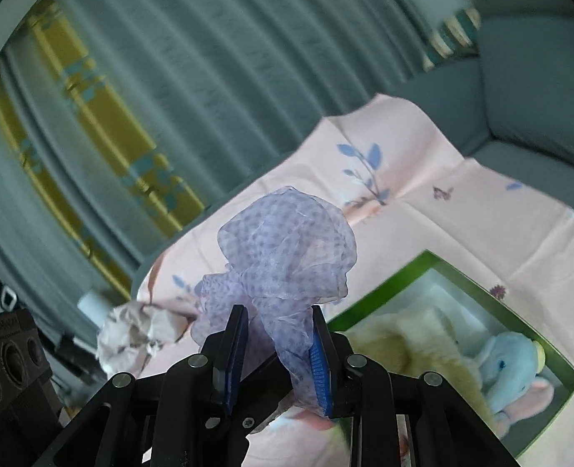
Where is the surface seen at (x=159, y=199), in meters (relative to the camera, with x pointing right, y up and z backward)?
(-0.550, 0.152, -1.013)

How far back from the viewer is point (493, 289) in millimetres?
261

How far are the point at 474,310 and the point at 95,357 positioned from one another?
1.66 m

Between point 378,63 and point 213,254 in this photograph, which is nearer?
point 213,254

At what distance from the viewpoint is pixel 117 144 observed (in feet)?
3.00

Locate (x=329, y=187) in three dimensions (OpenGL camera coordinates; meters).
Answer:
(0.103, 0.111, -0.613)

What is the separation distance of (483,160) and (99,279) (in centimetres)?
172.2

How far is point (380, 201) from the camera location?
0.59m

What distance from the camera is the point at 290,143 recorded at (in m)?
1.03

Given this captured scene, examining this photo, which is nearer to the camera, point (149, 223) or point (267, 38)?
point (267, 38)

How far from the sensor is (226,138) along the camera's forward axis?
3.239ft

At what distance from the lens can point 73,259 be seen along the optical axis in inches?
42.08

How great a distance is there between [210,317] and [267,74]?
3.432ft

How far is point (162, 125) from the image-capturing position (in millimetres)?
925

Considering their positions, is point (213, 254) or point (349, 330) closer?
point (349, 330)

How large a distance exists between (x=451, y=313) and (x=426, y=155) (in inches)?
16.73

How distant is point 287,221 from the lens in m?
0.10
